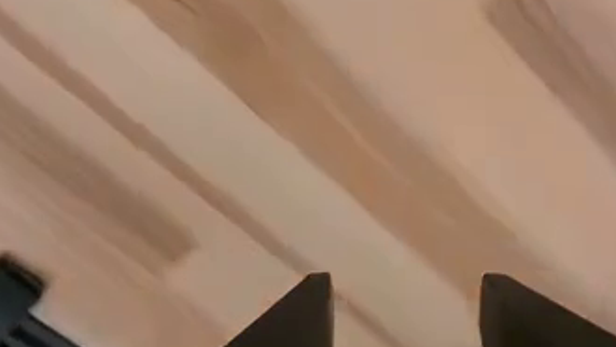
The depth of the spot at (495, 56) is 0.240 metres.
Comparing the spot at (208, 8) with the spot at (30, 314), the nearer to the camera is the spot at (208, 8).
The distance from the camera to the spot at (182, 299) comes out to 0.284 metres.
